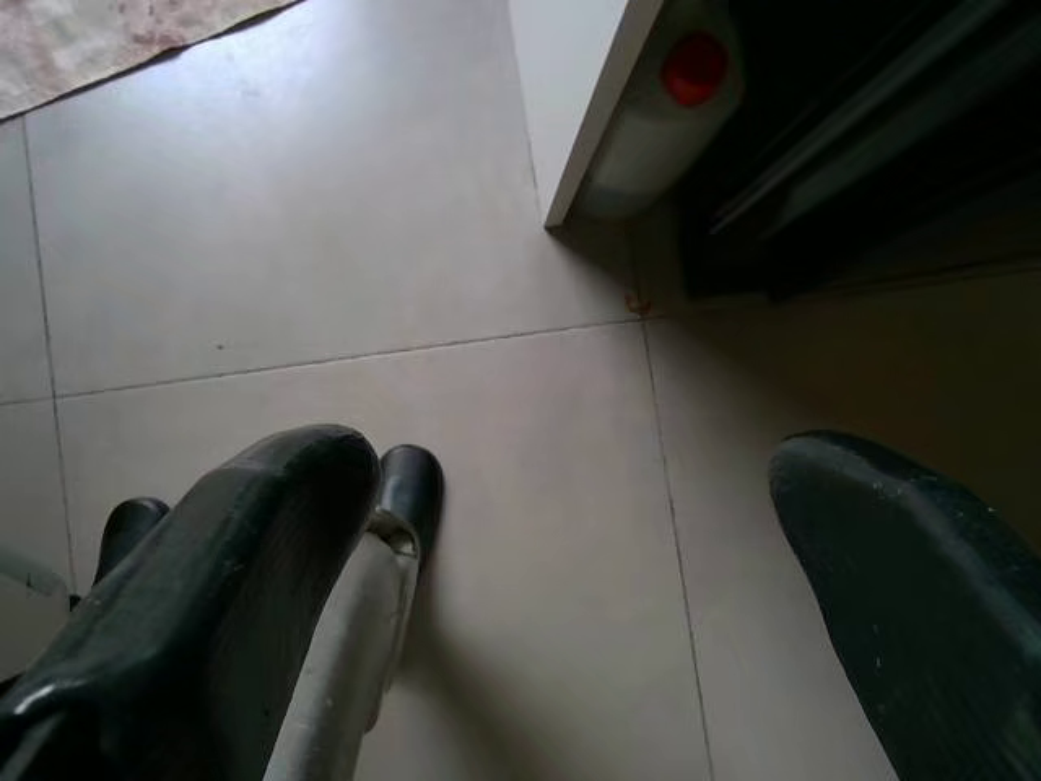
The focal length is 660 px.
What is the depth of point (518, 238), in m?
0.666
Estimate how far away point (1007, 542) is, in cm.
6.4
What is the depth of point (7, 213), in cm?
65.8
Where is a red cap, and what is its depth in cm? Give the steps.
Pixel: (677, 96)
Edges: (670, 93), (719, 44)
Size in the image = √((719 − 670)² + (93 − 44)²) = 69 px
Real size ≈ 4.6 cm
Distance from the camera = focal length × real size / size in the image = 660 × 4.6 / 69 = 44.0 cm
